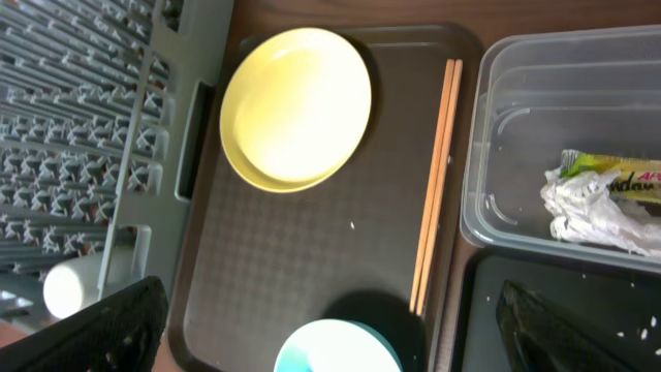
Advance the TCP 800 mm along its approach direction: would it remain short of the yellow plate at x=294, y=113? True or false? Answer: false
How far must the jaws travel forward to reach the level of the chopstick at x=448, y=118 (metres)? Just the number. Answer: 0.241
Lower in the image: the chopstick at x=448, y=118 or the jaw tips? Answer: the jaw tips
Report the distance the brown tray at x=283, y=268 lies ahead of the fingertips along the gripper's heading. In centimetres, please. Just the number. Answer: 21.9
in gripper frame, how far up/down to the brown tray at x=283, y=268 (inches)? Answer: down 6.3
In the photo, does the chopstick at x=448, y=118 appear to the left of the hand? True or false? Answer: false
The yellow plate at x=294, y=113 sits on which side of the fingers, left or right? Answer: left
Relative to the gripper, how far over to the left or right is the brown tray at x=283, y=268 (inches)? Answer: left 1.9
